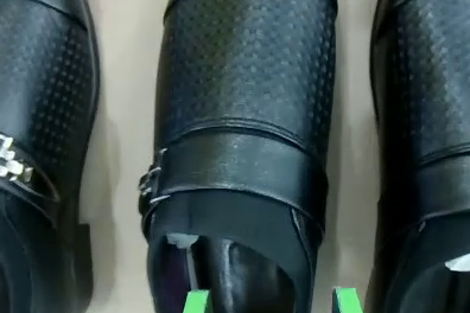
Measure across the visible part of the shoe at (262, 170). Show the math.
Actual span ≈ 6.8 cm
Endpoints: (152, 163), (326, 175)
Span in pixels = sqrt((326 - 152)^2 + (175 - 163)^2) = 174 px
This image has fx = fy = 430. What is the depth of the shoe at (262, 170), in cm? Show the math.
Distance from the camera = focal length * actual span / span in pixels = 430 * 6.8 / 174 = 16.8 cm
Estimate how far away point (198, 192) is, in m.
0.144
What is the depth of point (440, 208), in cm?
14.6
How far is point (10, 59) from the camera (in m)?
0.174
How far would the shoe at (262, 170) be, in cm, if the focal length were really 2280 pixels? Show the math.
Distance from the camera = focal length * actual span / span in pixels = 2280 * 6.8 / 174 = 89.1 cm
